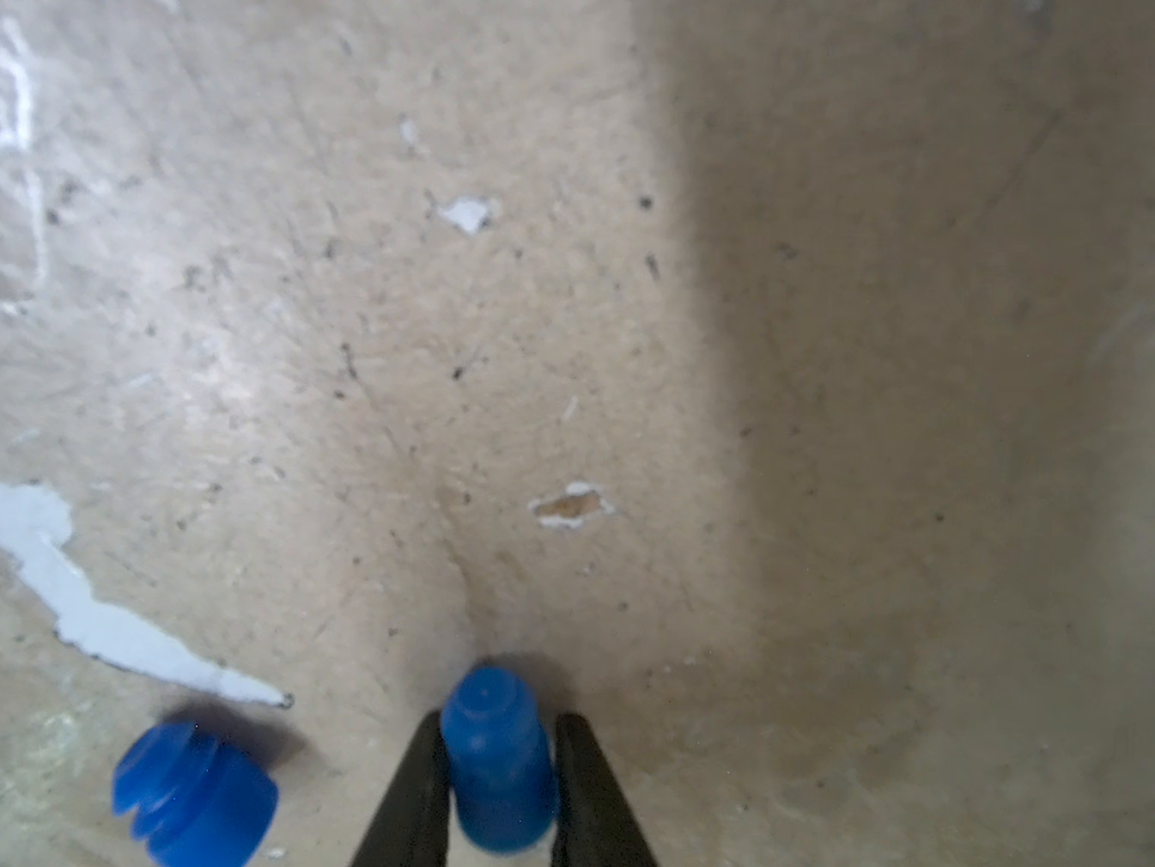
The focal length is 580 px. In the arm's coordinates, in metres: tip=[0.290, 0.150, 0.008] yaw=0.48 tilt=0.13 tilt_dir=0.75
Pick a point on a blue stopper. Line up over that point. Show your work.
Blue stopper: pixel (496, 761)
Going straight down, the gripper lands at: (502, 748)
Offset right in the picture: about -0.003 m
Offset up in the picture: about 0.012 m (as if seen from straight overhead; perspective puts the point's pixel below the landing spot)
Picture right, in the arm's axes = (cos(yaw), sin(yaw)) = (cos(0.48), sin(0.48)) = (0.887, 0.462)
Picture up, in the arm's axes = (-sin(yaw), cos(yaw)) = (-0.462, 0.887)
Move = offset right * picture right + offset up * picture up = -0.003 * (0.887, 0.462) + 0.012 * (-0.462, 0.887) = (-0.008, 0.009) m
Goal = tip + move = (0.290, 0.150) + (-0.008, 0.009) = (0.282, 0.159) m
Length of the move = sqrt((-0.008)^2 + 0.009^2) = 0.012 m
Lined up already (within 0.02 m)? 0.012 < 0.02, so yes
